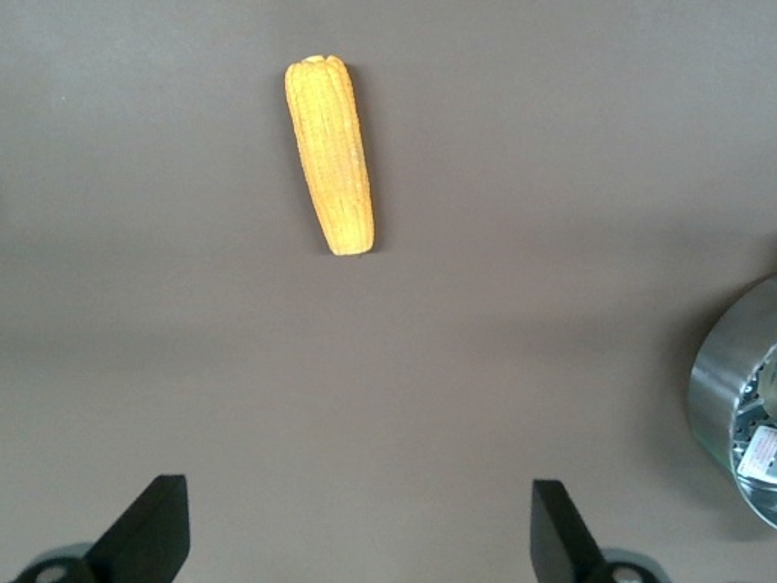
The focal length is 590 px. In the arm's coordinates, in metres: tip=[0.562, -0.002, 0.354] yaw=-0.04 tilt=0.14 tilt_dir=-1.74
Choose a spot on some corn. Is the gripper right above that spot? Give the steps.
Corn: at (320, 100)
Where the gripper would land: (394, 247)
Offset right in the image ≈ -0.051 m
Offset up in the image ≈ 0.121 m
Image right, in the arm's axes = (cos(yaw), sin(yaw)) = (cos(-0.04), sin(-0.04)) = (0.999, -0.040)
Image up, in the arm's axes = (-sin(yaw), cos(yaw)) = (0.040, 0.999)
Move = offset right × image right + offset up × image up = -0.051 × (0.999, -0.040) + 0.121 × (0.040, 0.999) = (-0.046, 0.123) m
Goal = tip + move = (0.562, -0.002) + (-0.046, 0.123) = (0.516, 0.121) m
Length of the move = √((-0.046)² + 0.123²) = 0.131 m
Lined up (within 0.02 m)? 0.131 ≥ 0.02, so no
